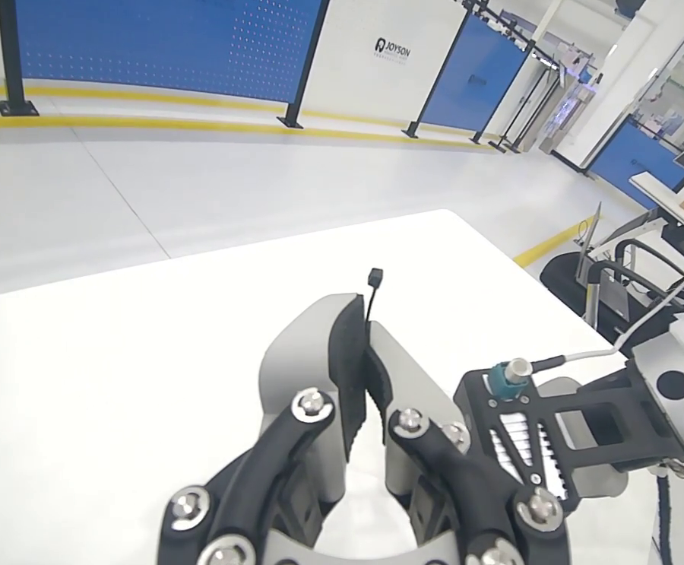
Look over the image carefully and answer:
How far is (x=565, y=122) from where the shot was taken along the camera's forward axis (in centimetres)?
478.8

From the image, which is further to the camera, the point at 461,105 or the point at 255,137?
the point at 461,105

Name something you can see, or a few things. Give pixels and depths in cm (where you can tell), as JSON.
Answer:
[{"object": "zip tie", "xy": [375, 280]}, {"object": "table", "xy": [58, 392], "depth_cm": 26.2}]

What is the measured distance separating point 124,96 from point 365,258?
1909mm

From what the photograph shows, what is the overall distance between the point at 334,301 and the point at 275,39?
2.41m

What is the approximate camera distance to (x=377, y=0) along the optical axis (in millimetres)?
2336

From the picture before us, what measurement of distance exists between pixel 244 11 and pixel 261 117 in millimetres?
581

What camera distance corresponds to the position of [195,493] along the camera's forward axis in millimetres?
70

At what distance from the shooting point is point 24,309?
299 mm

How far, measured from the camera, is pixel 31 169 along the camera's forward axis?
53.92 inches

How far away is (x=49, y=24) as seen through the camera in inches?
58.75

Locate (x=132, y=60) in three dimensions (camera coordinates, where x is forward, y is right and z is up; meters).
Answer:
(1.753, -0.955, 1.007)

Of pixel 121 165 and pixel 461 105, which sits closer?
pixel 121 165

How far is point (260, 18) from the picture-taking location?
198.4 centimetres

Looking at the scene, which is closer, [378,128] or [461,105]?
[378,128]

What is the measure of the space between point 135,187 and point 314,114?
1488mm

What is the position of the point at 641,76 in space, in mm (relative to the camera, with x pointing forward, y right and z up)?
(3968, 3382, 2366)

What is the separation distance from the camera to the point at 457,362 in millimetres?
467
